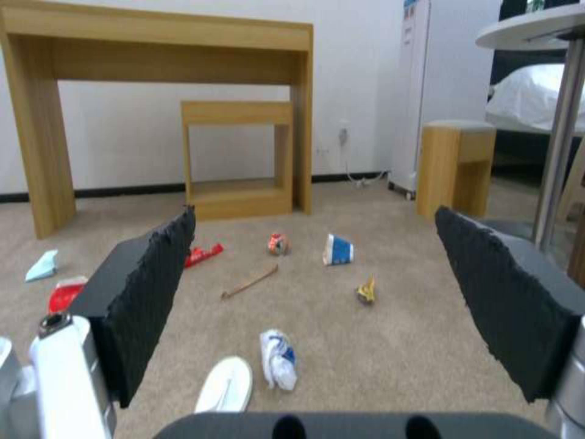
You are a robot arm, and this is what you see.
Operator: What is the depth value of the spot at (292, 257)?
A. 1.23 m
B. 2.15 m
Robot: A
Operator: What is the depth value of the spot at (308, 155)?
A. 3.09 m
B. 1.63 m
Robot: B
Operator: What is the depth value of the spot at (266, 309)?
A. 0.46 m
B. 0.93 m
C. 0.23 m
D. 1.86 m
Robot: B
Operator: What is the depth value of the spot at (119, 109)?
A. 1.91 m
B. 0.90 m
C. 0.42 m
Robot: A
